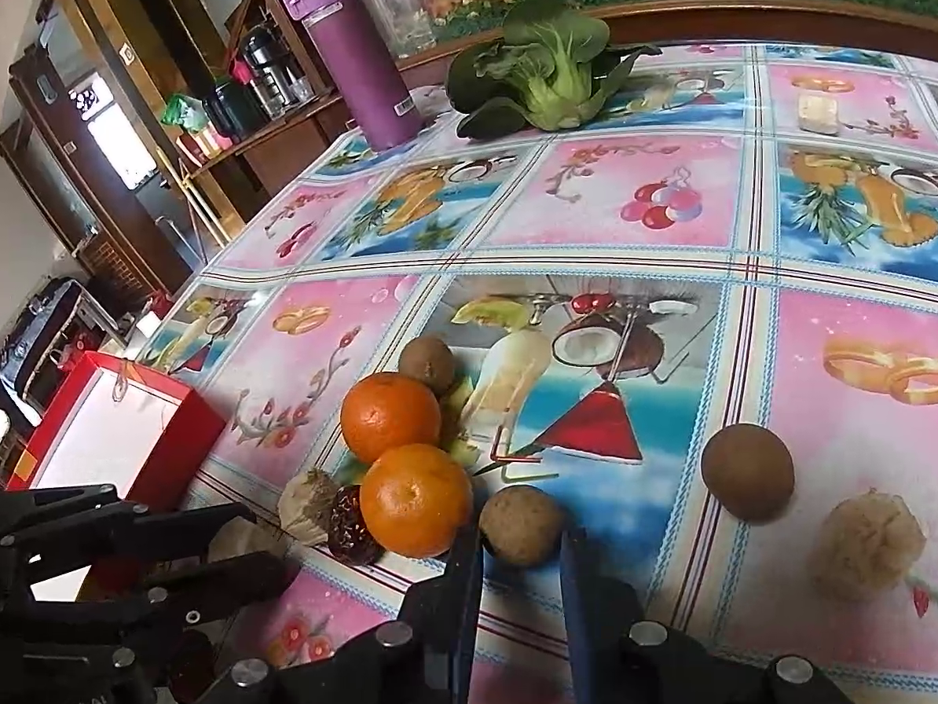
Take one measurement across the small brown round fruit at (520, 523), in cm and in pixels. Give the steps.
True size ≈ 2.1 cm
Edges: (508, 565), (532, 486)
Size in pixels = √((532 - 508)² + (565 - 486)²) = 83 px
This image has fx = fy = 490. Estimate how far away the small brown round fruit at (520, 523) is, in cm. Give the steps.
Depth = focal length · true size / size in pixels = 490 · 2.1 / 83 = 12.4 cm
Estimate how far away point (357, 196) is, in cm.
35.9
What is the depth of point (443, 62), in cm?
104.7
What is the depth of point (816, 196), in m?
0.187
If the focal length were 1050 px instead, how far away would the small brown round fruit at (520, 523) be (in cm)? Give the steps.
Depth = focal length · true size / size in pixels = 1050 · 2.1 / 83 = 26.6 cm
